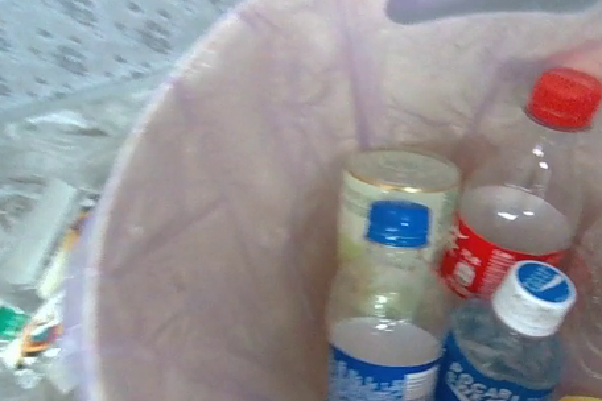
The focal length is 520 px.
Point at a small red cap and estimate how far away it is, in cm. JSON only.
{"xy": [568, 95], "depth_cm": 23.1}
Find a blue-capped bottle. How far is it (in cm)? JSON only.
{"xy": [503, 352], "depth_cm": 24.0}
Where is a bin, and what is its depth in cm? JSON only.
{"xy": [412, 33], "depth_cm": 24.4}
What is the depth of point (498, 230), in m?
0.267
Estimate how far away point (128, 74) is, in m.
0.655
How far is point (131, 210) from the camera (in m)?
0.201
